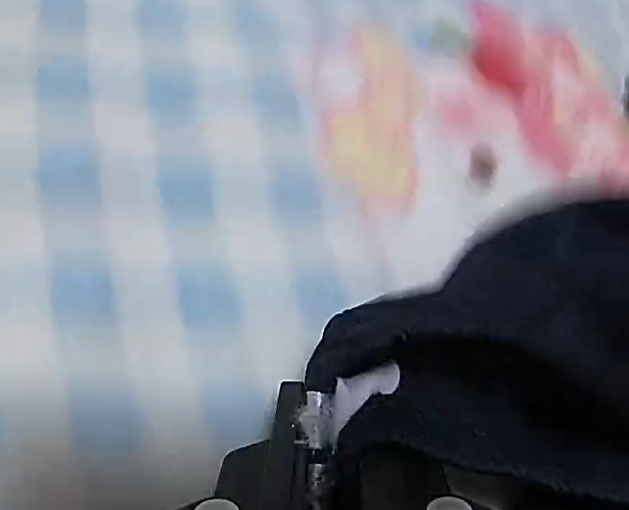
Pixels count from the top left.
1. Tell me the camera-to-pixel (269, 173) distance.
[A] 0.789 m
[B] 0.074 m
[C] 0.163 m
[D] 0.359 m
C
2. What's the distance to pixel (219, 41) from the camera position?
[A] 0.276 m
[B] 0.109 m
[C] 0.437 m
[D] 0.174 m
D
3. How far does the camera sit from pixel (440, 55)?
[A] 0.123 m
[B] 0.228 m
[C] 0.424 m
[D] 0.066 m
B
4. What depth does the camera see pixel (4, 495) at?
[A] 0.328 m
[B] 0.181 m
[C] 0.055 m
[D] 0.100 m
D
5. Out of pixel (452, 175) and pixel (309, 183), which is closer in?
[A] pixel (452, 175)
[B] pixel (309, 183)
B
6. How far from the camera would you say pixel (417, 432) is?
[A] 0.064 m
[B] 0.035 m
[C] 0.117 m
C
